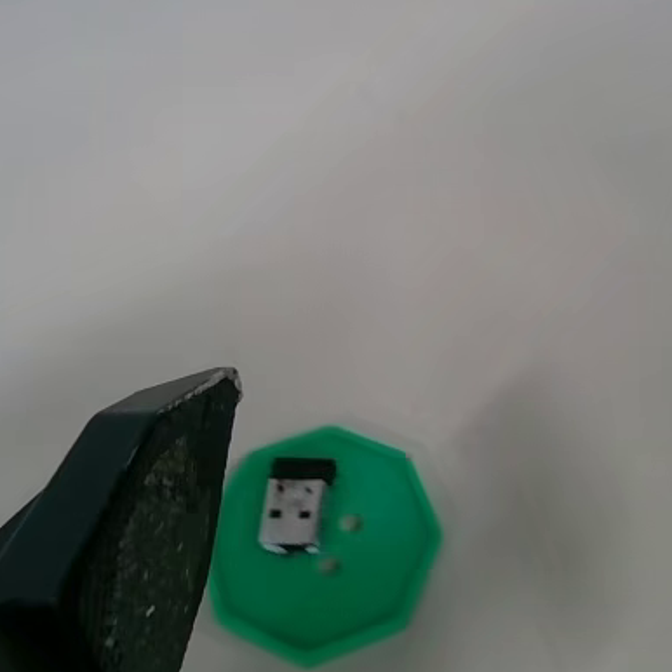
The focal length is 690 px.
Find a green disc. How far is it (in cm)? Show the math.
Position in the image: (310, 606)
Edge pixels: (281, 655), (361, 436)
Span in pixels = √((361 - 281)² + (655 - 436)²) = 233 px
Real span ≈ 4.8 cm
Depth = focal length × real span / span in pixels = 690 × 4.8 / 233 = 14.2 cm
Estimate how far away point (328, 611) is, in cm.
13.1
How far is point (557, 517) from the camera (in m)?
0.146
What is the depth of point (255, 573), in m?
0.137
